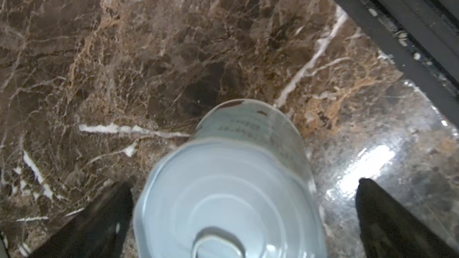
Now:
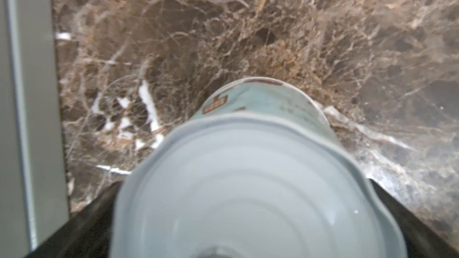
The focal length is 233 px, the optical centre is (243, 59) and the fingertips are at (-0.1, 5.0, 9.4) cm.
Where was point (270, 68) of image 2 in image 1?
[92, 114]
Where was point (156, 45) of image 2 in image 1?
[23, 124]
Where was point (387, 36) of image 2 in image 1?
[149, 67]
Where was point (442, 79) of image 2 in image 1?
[191, 82]
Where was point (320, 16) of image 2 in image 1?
[107, 69]
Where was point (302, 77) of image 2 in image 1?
[112, 113]
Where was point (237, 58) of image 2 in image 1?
[71, 114]
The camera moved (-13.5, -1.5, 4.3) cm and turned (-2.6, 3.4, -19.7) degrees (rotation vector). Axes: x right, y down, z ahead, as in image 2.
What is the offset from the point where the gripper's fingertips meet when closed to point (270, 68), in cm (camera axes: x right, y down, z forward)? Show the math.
Match in image 1: (92, 114)
Lens distortion: small
Without the rotation = (92, 114) rotated by (2.6, -3.4, 19.7) degrees = (64, 47)
Shift in x = 64 - 270 = -206 px
Pixels from centre = 64 - 243 = -179 px
Depth = (focal length * move right - pixels from centre * move ahead) / shift = (233 * (-13.5) - (-179) * 4.3) / (-206) = (-3145.5 - (-769.7)) / (-206) = -2375.8 / (-206) = 11.5 cm
Right of the camera = (x - centre x) * depth / focal length = (270 - 243) * 11.5 / 233 = 1.3 cm
Down from the camera = (y - centre y) * depth / focal length = (68 - 59) * 11.5 / 233 = 0.4 cm
From the fingertips = (right, down, depth) - fingertips = (1.3, 0.4, 11.5) - (-0.1, 5.0, 9.4) = (1.4, -4.6, 2.1) cm
Would the fingertips close on that exact spot? no
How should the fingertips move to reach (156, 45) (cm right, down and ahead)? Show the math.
Match in image 1: (23, 124)
Lens distortion: small
Without the rotation = (23, 124) rotated by (2.6, -3.4, 19.7) degrees = (-12, 32)
Shift in x = -12 - 156 = -168 px
Pixels from centre = -12 - 243 = -255 px
Depth = (focal length * move right - pixels from centre * move ahead) / shift = (233 * (-13.5) - (-255) * 4.3) / (-168) = (-3145.5 - (-1096.5)) / (-168) = -2049 / (-168) = 12.2 cm
Right of the camera = (x - centre x) * depth / focal length = (156 - 243) * 12.2 / 233 = -4.6 cm
Down from the camera = (y - centre y) * depth / focal length = (45 - 59) * 12.2 / 233 = -0.7 cm
From the fingertips = (right, down, depth) - fingertips = (-4.6, -0.7, 12.2) - (-0.1, 5.0, 9.4) = (-4.5, -5.7, 2.8) cm
Would the fingertips close on that exact spot? no
